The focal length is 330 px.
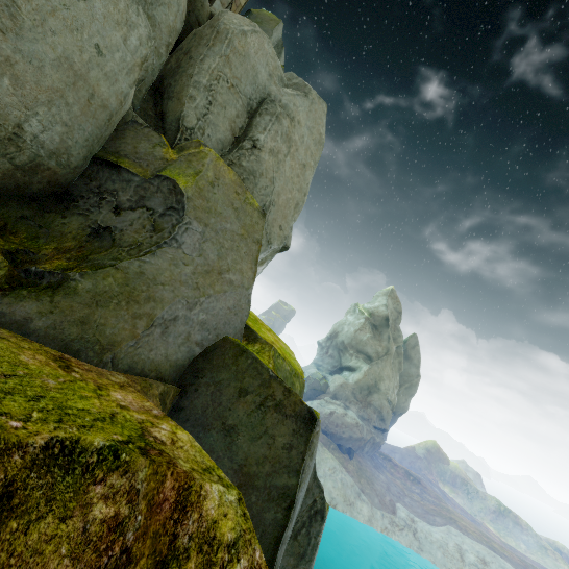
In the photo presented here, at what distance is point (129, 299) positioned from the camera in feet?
24.6

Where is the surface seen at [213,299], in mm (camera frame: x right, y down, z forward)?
(-1902, 418, 9046)

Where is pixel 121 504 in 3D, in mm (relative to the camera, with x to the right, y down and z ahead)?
(-1781, 2422, 3685)

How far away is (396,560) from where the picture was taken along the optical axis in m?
32.9

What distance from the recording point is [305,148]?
1736 centimetres

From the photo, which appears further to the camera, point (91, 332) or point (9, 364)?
point (91, 332)

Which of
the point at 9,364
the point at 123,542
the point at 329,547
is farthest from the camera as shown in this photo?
the point at 329,547

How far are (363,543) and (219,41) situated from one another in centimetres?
4199

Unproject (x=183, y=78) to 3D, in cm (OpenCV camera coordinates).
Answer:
(-367, -756, 1255)

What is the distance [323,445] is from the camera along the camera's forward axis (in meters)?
43.0

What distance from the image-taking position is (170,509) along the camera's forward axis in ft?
12.8

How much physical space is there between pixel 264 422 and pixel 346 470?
39237 millimetres

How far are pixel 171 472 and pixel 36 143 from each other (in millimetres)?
7485

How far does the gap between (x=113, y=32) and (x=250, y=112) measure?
285 inches

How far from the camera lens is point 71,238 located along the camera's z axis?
26.5 ft

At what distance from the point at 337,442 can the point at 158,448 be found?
4476 cm

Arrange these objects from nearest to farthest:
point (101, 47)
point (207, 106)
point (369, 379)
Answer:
point (101, 47) < point (207, 106) < point (369, 379)

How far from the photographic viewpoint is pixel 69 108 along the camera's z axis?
7.73 metres

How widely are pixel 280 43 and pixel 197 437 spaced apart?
25.8 m

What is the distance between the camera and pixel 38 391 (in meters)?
4.36

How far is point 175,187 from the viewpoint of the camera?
8.83 meters

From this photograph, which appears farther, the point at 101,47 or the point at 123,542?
the point at 101,47

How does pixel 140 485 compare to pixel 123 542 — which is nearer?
pixel 123 542
